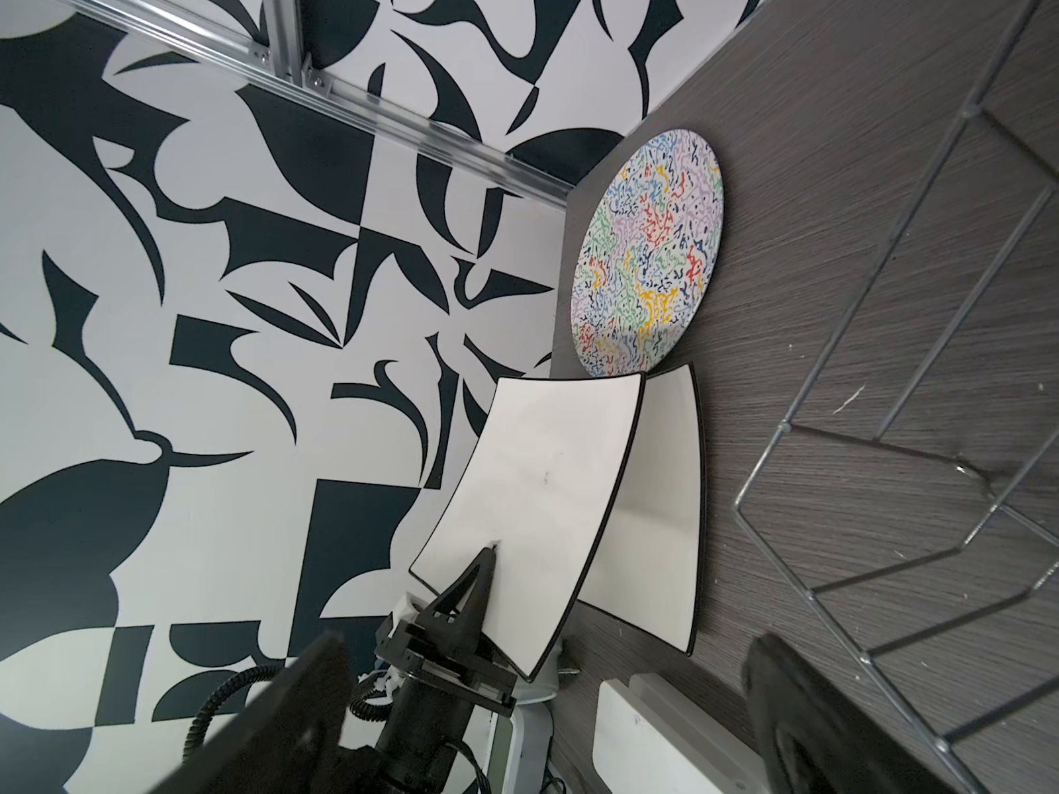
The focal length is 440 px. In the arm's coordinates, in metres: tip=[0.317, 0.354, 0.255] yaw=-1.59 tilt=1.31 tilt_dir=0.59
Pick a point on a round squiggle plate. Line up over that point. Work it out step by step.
Round squiggle plate: pixel (651, 243)
Going straight down, the gripper lands at: (1053, 640)
Offset right in the image ≈ -0.178 m
Offset up in the image ≈ 0.354 m
Image right, in the arm's axes = (cos(yaw), sin(yaw)) = (cos(-1.59), sin(-1.59)) = (-0.019, -1.000)
Image up, in the arm's axes = (-sin(yaw), cos(yaw)) = (1.000, -0.019)
Move = offset right · image right + offset up · image up = -0.178 · (-0.019, -1.000) + 0.354 · (1.000, -0.019) = (0.357, 0.171) m
Target = tip + move = (0.317, 0.354) + (0.357, 0.171) = (0.674, 0.525) m
Length of the move = √(0.357² + 0.171²) = 0.396 m
Already lined up (within 0.02 m)? 0.396 ≥ 0.02, so no
